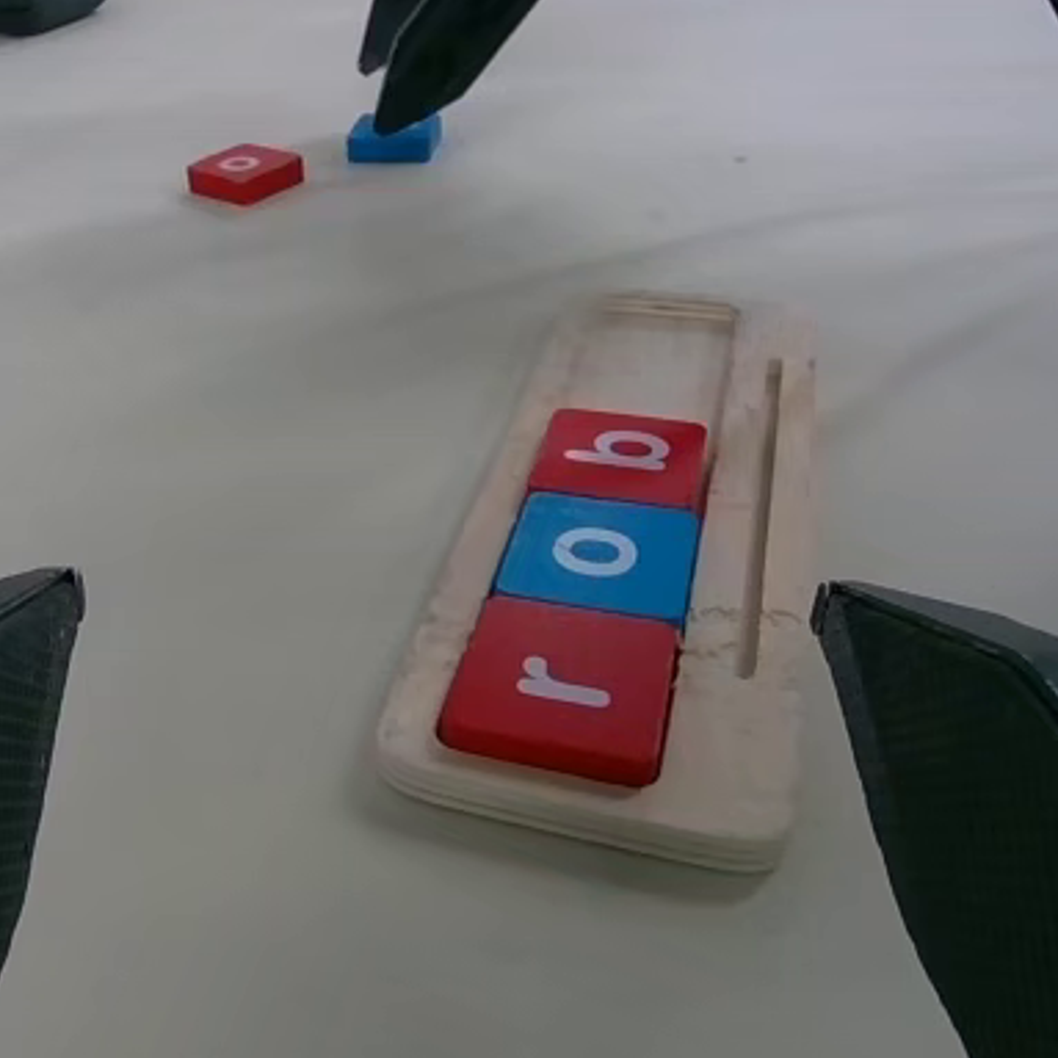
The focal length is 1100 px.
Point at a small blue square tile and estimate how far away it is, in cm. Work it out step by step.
Location: (617, 556)
Opposite edges: (513, 539), (692, 569)
Size in pixels = √((692 − 513)² + (569 − 539)²) = 181 px
True size ≈ 2.9 cm
Depth = focal length × true size / size in pixels = 1100 × 2.9 / 181 = 17.6 cm
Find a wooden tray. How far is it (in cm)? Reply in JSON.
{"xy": [722, 368], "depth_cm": 23.4}
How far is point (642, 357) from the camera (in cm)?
24.0
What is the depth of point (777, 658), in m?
0.16
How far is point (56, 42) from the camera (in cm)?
57.7
